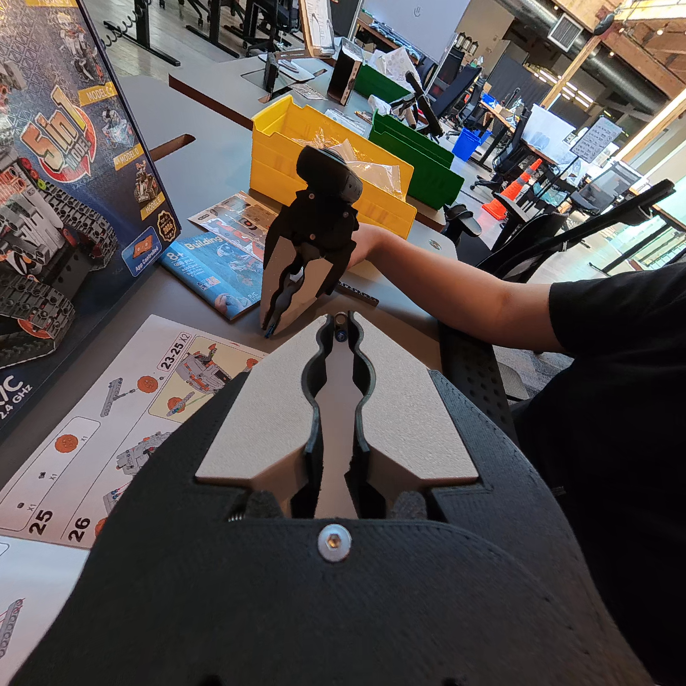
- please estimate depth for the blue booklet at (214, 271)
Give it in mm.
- 347 mm
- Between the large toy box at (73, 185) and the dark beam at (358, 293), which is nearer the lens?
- the large toy box
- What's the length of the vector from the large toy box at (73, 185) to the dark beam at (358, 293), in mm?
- 315 mm
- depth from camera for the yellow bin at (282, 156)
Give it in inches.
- 17.4 in
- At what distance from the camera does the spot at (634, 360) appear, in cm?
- 32.4 cm
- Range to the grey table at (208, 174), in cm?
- 46.6 cm
